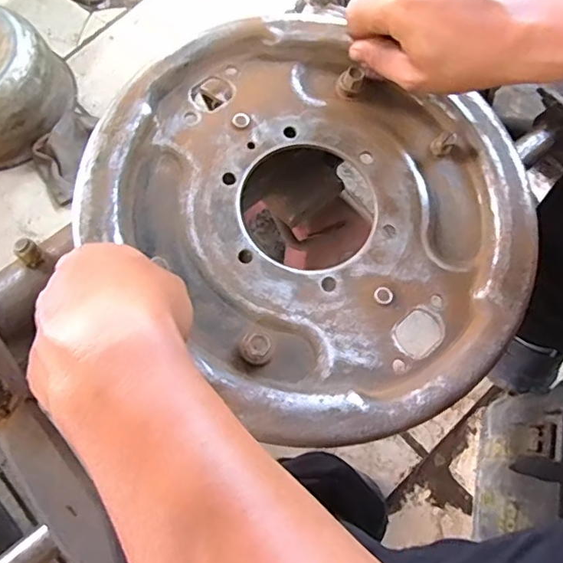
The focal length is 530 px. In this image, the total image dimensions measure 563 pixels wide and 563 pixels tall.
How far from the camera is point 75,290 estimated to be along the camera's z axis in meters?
0.221

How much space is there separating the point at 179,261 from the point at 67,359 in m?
0.162

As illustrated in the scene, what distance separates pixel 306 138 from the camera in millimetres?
378

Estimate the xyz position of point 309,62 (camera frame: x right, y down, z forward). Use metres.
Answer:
(0.021, -0.165, 0.398)

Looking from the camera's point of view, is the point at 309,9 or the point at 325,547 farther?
the point at 309,9

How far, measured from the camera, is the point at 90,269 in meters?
0.230

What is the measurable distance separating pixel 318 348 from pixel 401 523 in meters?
0.402

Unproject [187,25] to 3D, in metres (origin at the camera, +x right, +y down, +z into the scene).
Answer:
(-0.151, -0.410, 0.835)

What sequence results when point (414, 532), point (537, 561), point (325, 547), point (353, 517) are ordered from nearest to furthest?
point (325, 547) → point (537, 561) → point (353, 517) → point (414, 532)

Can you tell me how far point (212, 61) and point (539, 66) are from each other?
21.4cm

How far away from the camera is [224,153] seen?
1.203 feet

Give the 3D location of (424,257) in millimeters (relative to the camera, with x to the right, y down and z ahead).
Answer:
(96, -16, 363)

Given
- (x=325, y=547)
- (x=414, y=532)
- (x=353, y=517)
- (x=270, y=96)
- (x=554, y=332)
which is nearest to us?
(x=325, y=547)

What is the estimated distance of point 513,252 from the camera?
357 millimetres

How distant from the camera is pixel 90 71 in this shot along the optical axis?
32.00 inches

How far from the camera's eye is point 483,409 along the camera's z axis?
26.56 inches

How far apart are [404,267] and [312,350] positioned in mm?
84

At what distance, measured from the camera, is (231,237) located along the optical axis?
352 mm

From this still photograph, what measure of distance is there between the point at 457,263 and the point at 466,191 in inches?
2.17

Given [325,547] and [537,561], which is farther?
[537,561]

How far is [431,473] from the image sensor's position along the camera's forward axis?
660 mm

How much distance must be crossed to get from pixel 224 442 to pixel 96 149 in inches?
9.26

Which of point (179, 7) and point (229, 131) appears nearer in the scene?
point (229, 131)
